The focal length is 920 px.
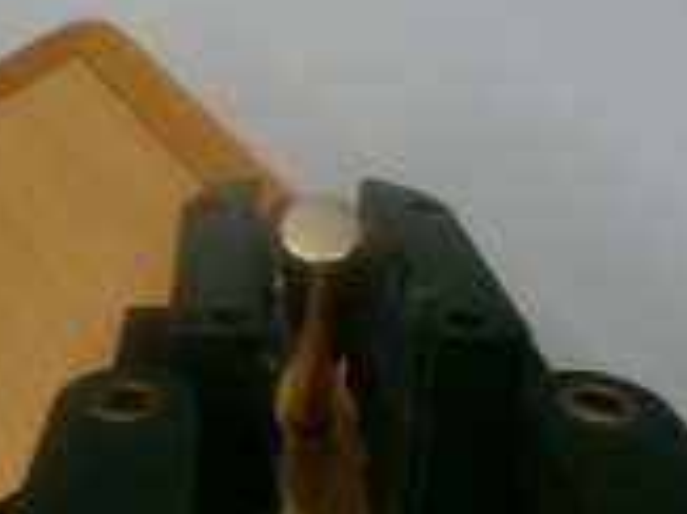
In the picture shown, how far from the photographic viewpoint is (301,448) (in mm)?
102

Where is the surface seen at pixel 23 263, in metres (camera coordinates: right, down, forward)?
(-0.048, 0.001, 0.132)

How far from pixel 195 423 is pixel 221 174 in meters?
0.08

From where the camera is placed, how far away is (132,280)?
130 mm

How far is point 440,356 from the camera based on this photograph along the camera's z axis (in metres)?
0.07

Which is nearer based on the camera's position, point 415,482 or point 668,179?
point 415,482

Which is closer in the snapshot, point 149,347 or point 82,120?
point 149,347

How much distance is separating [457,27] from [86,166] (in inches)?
3.26

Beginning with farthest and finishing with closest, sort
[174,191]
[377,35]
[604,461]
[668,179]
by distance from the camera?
[377,35], [668,179], [174,191], [604,461]

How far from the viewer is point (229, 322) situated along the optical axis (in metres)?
0.07

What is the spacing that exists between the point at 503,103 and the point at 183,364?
116 millimetres

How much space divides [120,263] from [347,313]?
5.3 centimetres

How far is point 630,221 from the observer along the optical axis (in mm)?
160

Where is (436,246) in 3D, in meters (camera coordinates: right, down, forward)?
(0.008, -0.001, 0.083)

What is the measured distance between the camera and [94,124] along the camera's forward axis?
14.7 centimetres

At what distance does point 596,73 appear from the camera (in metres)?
0.18

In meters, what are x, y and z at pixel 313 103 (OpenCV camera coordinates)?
(-0.006, -0.030, 0.175)

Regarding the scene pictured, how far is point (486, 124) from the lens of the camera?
0.17 m

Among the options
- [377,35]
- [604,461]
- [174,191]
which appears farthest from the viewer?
[377,35]

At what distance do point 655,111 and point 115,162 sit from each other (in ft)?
0.32

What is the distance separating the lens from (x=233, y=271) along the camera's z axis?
0.08 metres

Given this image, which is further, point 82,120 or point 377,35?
point 377,35

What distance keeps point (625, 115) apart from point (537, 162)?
0.02 m
